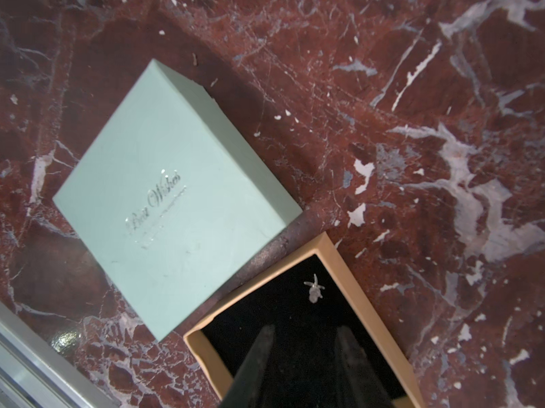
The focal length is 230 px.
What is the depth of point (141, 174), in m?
0.11
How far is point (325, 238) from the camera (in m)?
0.12
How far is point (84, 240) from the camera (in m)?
0.12
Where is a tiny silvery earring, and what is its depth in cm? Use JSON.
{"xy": [314, 292], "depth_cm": 11.3}
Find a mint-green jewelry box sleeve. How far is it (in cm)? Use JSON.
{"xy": [173, 203], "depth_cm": 10.7}
